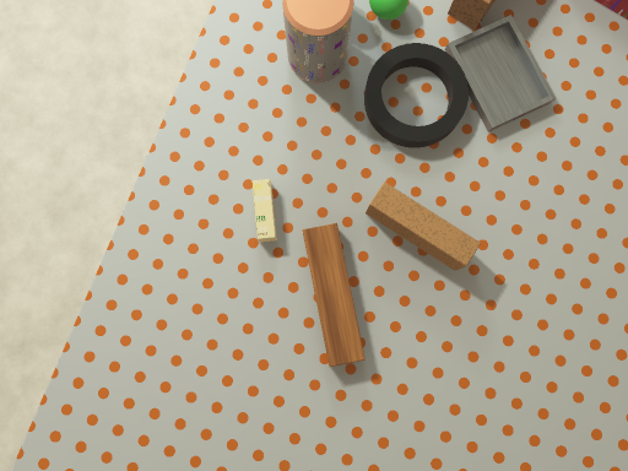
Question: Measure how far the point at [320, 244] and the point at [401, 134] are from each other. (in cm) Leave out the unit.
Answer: 14.5

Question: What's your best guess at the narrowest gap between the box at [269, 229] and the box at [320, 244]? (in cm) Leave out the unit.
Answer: 2.8

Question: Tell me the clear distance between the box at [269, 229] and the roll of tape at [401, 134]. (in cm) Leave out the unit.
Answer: 12.7

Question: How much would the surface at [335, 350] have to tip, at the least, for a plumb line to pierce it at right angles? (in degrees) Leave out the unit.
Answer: 0

